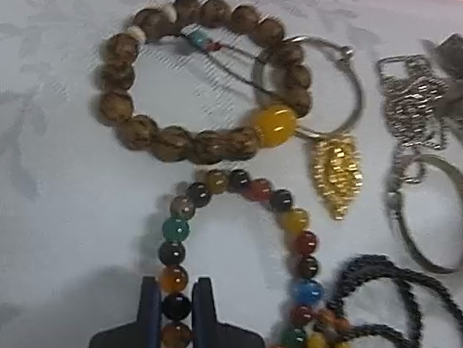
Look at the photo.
Distance of the gold pendant from the lens?
162 mm
How much length does the gold pendant have?
29 mm
